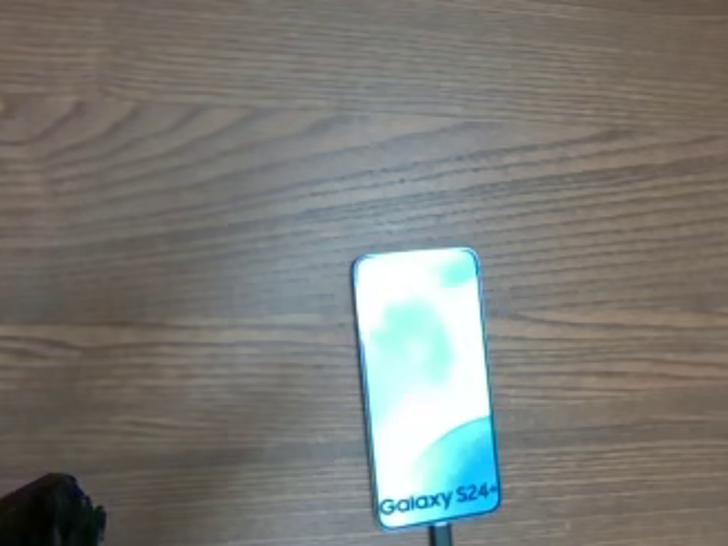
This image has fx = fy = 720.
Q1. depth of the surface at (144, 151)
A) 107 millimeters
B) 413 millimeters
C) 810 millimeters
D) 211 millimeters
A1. B

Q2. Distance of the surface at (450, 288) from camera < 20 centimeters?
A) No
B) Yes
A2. A

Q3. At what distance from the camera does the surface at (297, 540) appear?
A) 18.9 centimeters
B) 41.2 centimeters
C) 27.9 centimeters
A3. B

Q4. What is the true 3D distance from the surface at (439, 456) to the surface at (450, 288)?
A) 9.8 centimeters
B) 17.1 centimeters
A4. A

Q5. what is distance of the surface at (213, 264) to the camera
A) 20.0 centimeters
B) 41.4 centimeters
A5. B

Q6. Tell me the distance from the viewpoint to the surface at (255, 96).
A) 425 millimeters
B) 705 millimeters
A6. A

